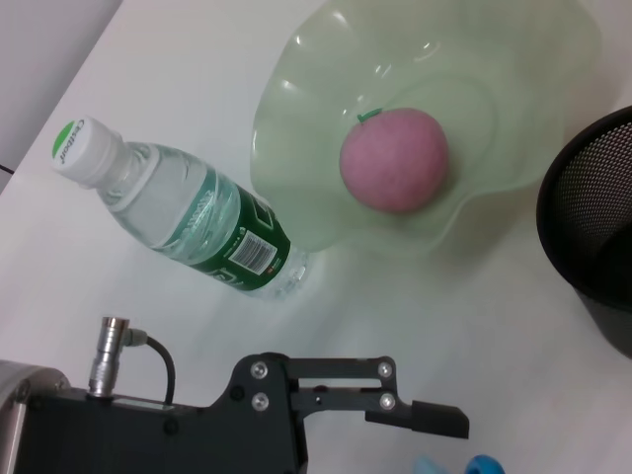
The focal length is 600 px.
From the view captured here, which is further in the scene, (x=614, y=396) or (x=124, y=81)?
(x=124, y=81)

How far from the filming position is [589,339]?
0.985ft

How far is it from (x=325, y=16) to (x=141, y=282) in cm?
25.8

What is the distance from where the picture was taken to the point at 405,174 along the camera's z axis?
0.342 m

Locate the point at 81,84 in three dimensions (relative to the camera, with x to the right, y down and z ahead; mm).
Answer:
(-275, -176, 689)

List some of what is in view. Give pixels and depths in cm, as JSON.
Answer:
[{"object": "peach", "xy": [393, 160], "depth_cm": 34.1}, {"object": "green fruit plate", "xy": [513, 90], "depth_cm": 37.3}]

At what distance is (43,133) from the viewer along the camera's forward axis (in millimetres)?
691

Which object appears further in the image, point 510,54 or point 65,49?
point 65,49

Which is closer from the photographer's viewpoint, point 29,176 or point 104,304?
point 104,304

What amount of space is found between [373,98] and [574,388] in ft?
0.783

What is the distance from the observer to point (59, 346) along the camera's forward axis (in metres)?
0.525

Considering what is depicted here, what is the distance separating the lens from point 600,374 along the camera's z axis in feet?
0.956

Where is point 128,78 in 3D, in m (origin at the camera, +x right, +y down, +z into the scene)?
(-0.205, -0.170, 0.638)

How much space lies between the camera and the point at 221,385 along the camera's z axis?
41.3cm

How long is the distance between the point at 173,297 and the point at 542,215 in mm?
321

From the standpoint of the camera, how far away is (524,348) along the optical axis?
12.39 inches

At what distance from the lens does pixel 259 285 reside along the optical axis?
390 millimetres

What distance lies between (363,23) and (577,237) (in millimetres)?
223
